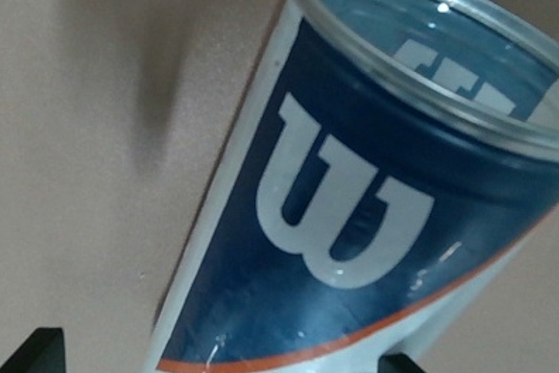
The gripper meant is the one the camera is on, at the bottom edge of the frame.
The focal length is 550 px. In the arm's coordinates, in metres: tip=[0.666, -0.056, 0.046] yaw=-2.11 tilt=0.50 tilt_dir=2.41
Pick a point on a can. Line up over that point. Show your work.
Can: pixel (415, 126)
Spot straight below the gripper: (227, 364)
Offset right in the image ≈ 0.040 m
Offset up in the image ≈ 0.095 m
Image right, in the arm's axes = (cos(yaw), sin(yaw)) = (cos(-2.11), sin(-2.11)) = (-0.513, -0.858)
Image up, in the arm's axes = (-sin(yaw), cos(yaw)) = (0.858, -0.513)
Move = offset right × image right + offset up × image up = 0.040 × (-0.513, -0.858) + 0.095 × (0.858, -0.513) = (0.061, -0.083) m
Goal = tip + move = (0.666, -0.056) + (0.061, -0.083) = (0.727, -0.139) m
Distance to move = √(0.061² + (-0.083)²) = 0.103 m
Lined up before moving (within 0.02 m)? 0.103 ≥ 0.02, so no
